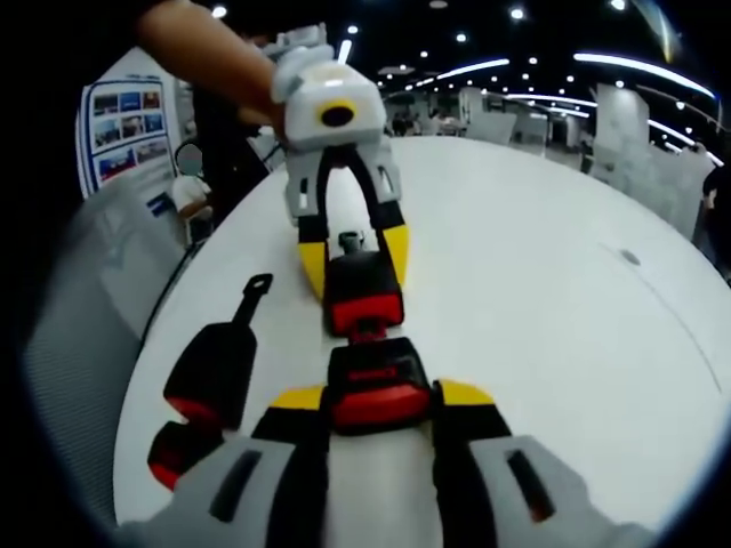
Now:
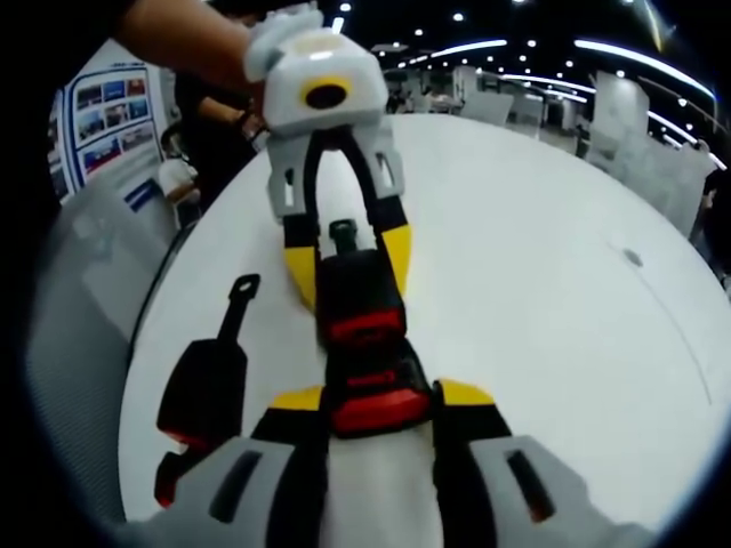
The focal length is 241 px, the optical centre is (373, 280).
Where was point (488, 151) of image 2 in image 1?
[491, 169]
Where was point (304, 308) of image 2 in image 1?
[313, 301]
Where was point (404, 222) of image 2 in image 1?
[402, 222]
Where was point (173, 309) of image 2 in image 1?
[187, 305]
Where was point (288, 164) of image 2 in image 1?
[303, 174]
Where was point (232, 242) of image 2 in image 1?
[247, 249]
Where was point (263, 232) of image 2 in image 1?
[276, 241]
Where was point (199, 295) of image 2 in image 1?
[213, 293]
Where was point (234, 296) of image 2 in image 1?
[248, 291]
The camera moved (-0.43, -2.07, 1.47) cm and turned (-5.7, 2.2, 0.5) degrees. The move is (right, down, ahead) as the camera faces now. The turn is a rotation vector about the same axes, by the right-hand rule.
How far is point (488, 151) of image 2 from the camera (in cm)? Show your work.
Same point in image 1: (491, 169)
Lens distortion: too large to triangulate
Estimated depth ≈ 50.0 cm
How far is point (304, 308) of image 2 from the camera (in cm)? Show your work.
Same point in image 1: (313, 301)
Lens distortion: small
Without the rotation = (313, 301) rotated by (5.7, -2.2, -0.5) degrees = (303, 278)
Parallax in y = 278 - 308 = -30 px
Pixels from centre = 278 - 280 = -2 px
Depth = (focal length * move down - pixels from centre * move ahead) / parallax = (241 * (-2.07) - (-2) * 1.47) / (-30) = (-498.87 - (-2.94)) / (-30) = -495.93 / (-30) = 16.5 cm
